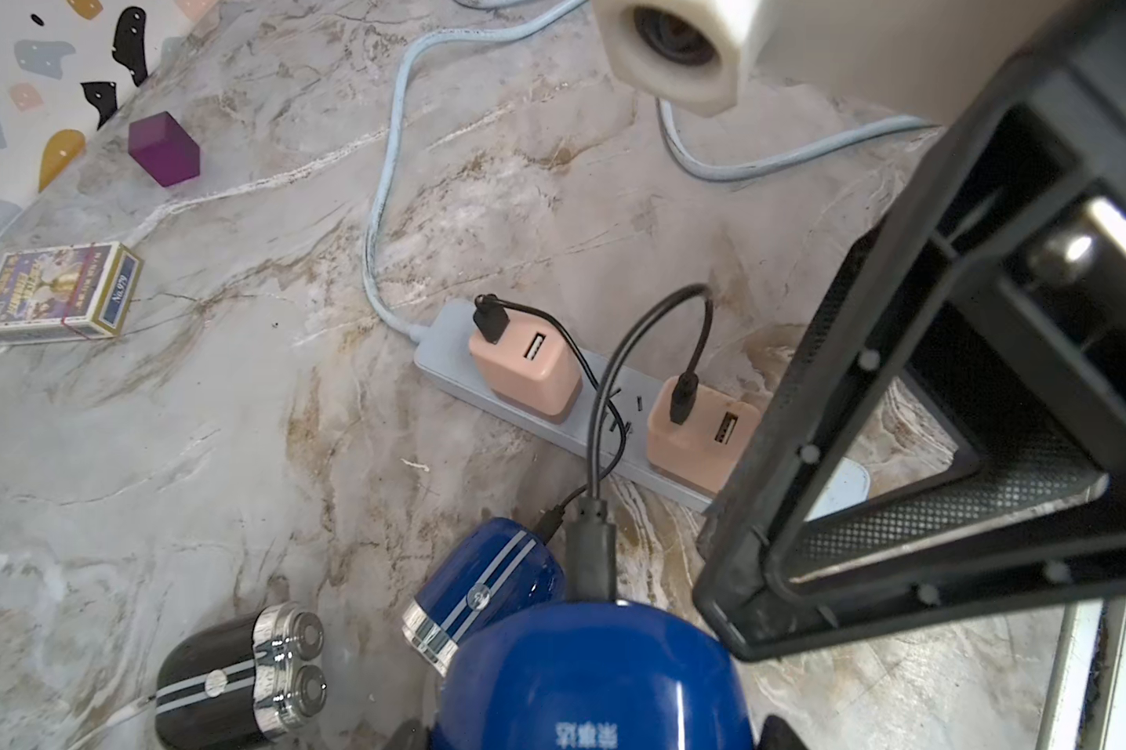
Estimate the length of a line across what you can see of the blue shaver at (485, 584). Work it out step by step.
Actual size ≈ 6.9 cm
Opposite edges: (406, 639), (544, 544)
Apparent size = √((544 - 406)² + (639 - 544)²) = 168 px
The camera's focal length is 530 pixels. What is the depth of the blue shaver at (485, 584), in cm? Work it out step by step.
Depth = focal length · actual size / apparent size = 530 · 6.9 / 168 = 21.8 cm
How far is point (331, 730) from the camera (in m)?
0.25
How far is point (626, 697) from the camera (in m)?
0.08
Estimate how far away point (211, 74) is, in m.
0.42
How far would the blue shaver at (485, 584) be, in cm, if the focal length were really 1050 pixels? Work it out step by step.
Depth = focal length · actual size / apparent size = 1050 · 6.9 / 168 = 43.1 cm
